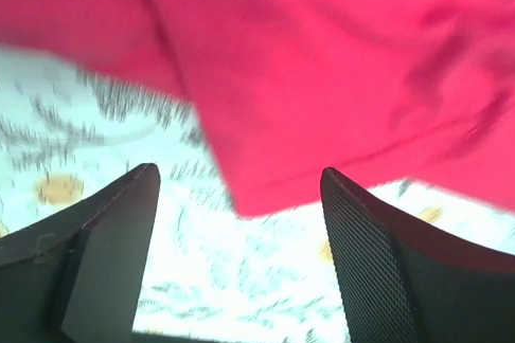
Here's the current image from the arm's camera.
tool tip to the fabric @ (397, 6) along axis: 6.1 cm
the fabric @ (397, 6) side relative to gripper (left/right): right
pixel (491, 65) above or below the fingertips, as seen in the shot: above
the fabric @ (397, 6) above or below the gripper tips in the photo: above
